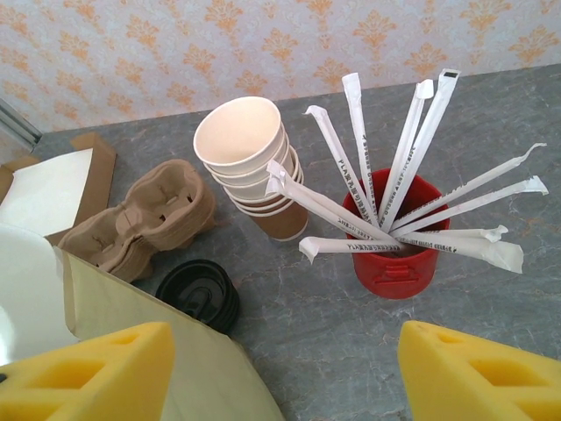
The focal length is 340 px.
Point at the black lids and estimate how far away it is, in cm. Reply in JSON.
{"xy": [201, 296], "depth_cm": 40.1}
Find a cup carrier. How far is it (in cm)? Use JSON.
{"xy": [140, 228], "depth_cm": 43.5}
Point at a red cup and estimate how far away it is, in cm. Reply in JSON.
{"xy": [394, 263], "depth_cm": 29.3}
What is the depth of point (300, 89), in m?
0.60
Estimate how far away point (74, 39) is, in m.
0.57
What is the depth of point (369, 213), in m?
0.34
